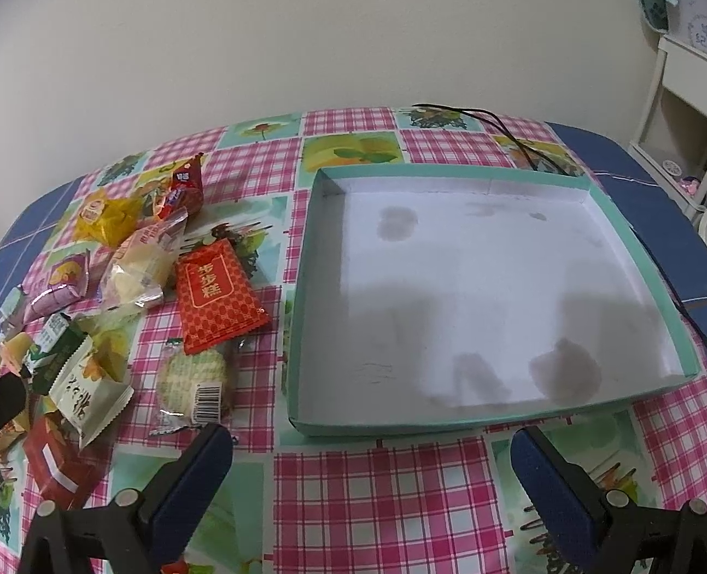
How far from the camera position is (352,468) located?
0.166m

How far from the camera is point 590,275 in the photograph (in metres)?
0.241

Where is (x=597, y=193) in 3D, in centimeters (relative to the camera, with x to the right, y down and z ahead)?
(25.6, -11.0, 28.1)

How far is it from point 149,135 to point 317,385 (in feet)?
1.756

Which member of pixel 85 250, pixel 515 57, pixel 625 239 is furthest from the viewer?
pixel 515 57

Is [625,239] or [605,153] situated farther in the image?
[605,153]

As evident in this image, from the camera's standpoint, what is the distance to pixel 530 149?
0.365 m

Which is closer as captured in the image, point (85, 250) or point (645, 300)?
point (645, 300)

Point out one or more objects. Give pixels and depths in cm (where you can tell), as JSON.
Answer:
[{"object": "teal box", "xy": [472, 423], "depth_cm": 15.4}, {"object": "round clear-wrapped cookie", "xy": [193, 380]}, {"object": "black cable", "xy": [691, 314]}]

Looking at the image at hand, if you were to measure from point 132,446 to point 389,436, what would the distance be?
174 millimetres

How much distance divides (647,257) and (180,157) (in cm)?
57.0

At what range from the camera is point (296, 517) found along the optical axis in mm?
147

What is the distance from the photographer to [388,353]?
21.0cm

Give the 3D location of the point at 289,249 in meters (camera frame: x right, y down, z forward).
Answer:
(-0.054, -0.032, 0.281)

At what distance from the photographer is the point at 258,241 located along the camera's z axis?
0.292 m

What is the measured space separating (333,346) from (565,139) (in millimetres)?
494

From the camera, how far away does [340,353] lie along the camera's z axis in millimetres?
212

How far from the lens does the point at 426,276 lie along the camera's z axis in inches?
9.74
